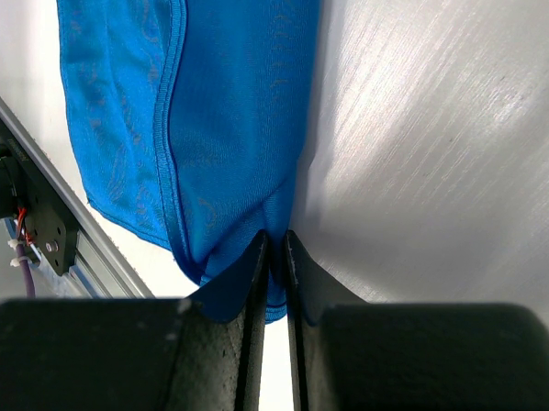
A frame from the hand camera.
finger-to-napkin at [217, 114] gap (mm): 56
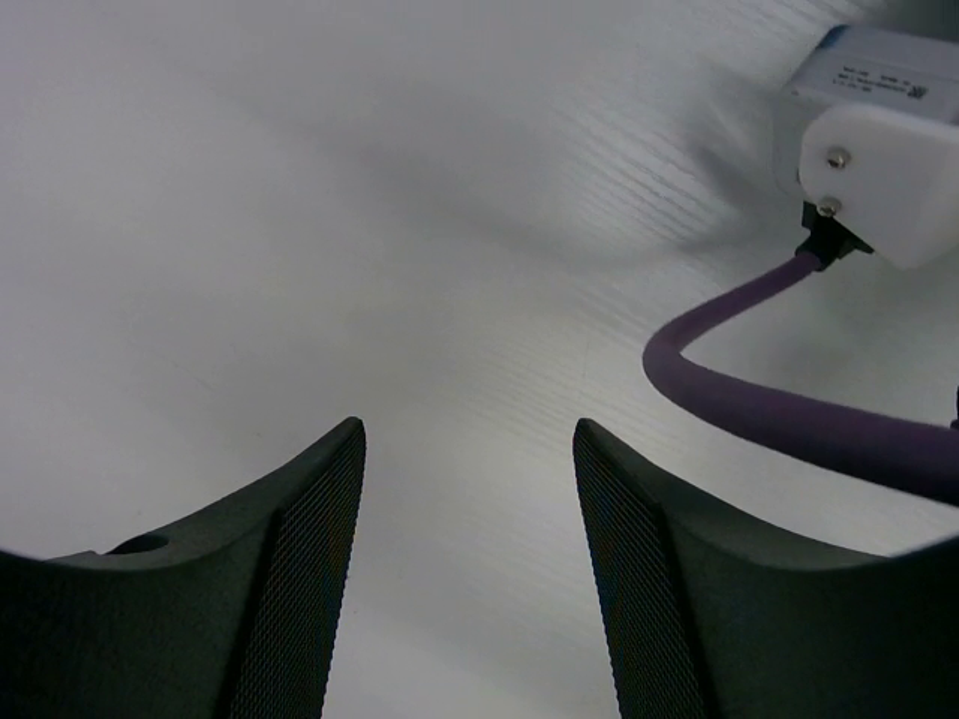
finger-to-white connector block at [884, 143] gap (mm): 123
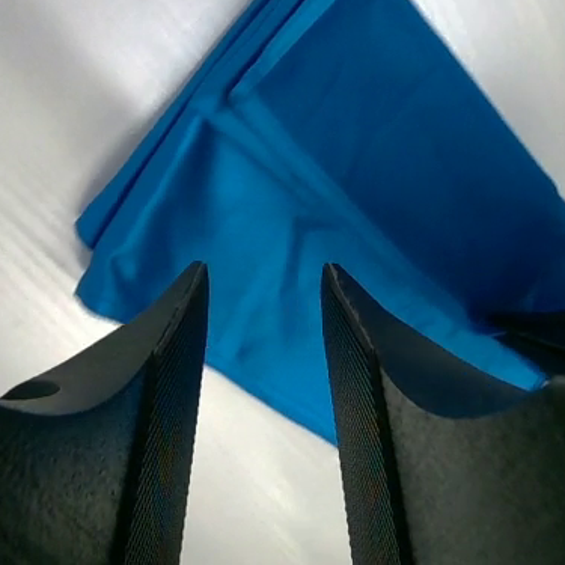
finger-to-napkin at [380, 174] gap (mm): 117
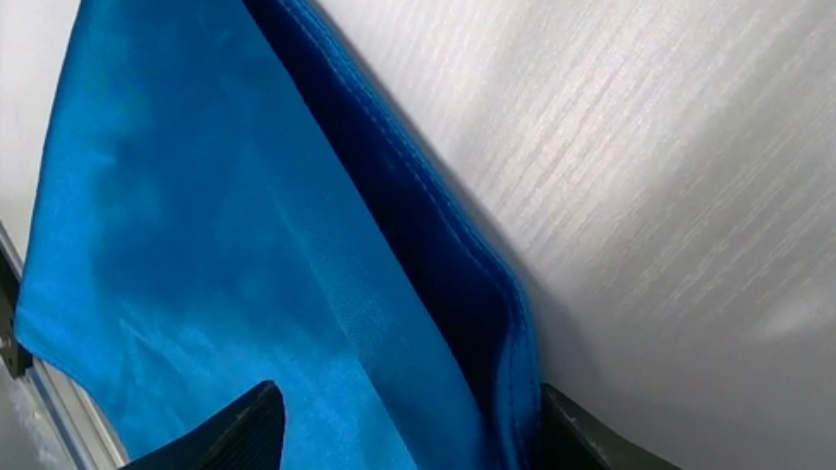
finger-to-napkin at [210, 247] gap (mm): 111
